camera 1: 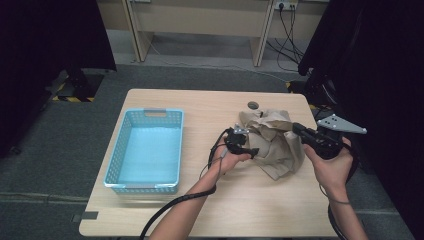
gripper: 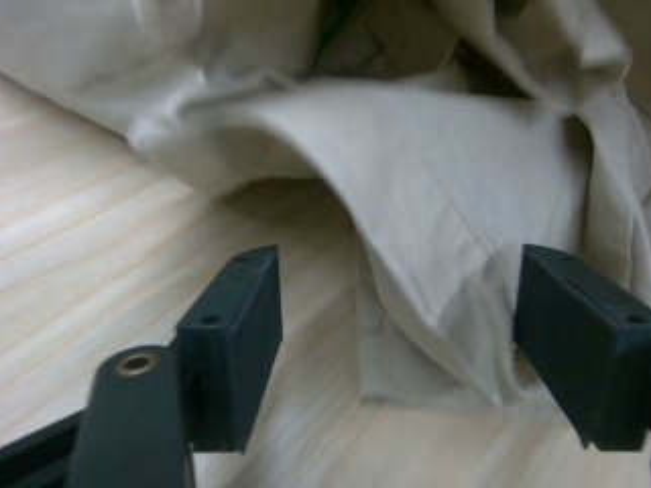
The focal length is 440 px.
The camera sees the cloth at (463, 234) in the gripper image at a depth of 11 cm.
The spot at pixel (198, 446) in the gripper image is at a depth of 7 cm.
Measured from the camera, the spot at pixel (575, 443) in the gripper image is 12 cm away.
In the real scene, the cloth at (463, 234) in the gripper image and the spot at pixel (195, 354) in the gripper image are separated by 7 cm, point to point.
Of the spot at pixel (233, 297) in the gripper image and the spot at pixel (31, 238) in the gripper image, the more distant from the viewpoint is the spot at pixel (31, 238) in the gripper image.
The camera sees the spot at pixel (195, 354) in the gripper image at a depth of 7 cm.
